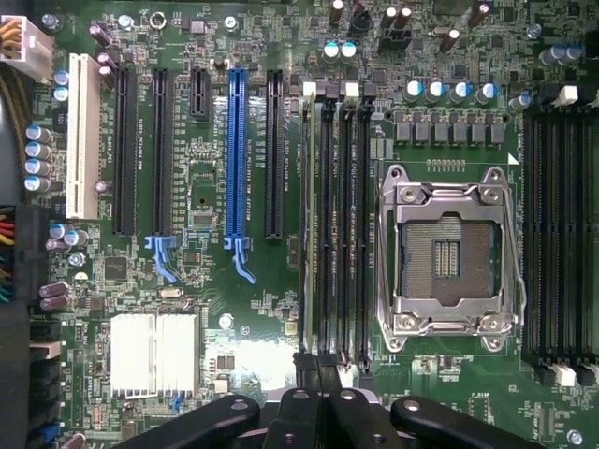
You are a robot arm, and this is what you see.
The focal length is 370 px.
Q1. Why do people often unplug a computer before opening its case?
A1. To avoid electric shocks and damage to the parts.

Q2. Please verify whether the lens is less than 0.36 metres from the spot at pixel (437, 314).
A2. yes

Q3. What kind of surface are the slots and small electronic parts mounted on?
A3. A green circuit board

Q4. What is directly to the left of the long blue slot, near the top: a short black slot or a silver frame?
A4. A short black slot

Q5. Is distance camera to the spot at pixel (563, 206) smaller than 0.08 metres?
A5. no

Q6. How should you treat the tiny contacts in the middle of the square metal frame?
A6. Avoid touching or pressing them

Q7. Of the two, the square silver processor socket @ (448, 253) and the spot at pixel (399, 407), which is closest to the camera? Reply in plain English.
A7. Comparing how far the square silver processor socket @ (448, 253) and the spot at pixel (399, 407) are from the camera, the nearer is the spot at pixel (399, 407).

